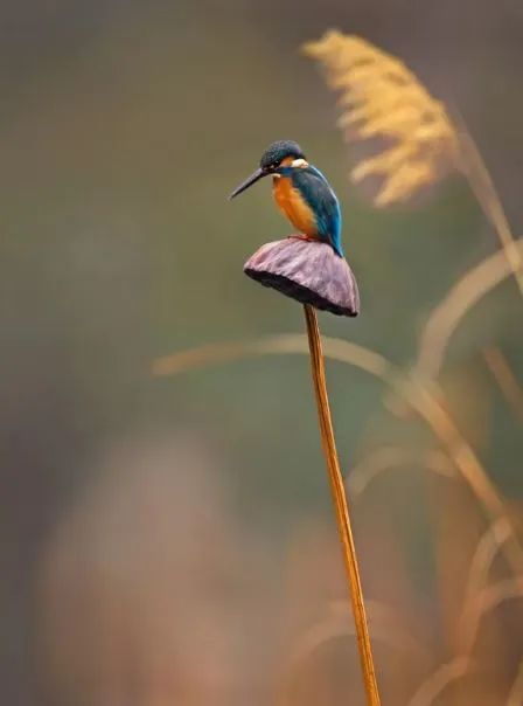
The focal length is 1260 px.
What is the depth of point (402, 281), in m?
1.331
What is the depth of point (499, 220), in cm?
133.3
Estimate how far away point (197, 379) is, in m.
1.317
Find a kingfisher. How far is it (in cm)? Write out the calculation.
Position in the image: (300, 193)
Endpoints: (265, 150), (342, 256)
Span in pixels = √((342 − 265)² + (256 − 150)²) = 131 px
Actual span ≈ 11.5 cm
Distance = focal length × actual span / span in pixels = 1260 × 11.5 / 131 = 110.6 cm
